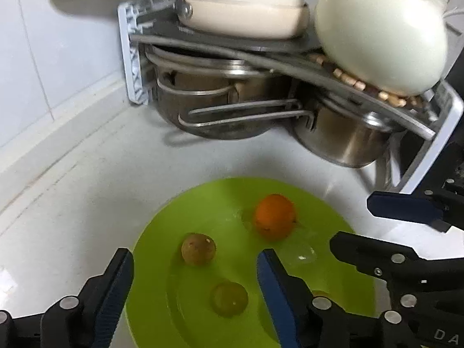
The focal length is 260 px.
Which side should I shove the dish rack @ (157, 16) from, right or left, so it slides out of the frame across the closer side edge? right
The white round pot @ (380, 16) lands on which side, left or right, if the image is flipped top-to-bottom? right
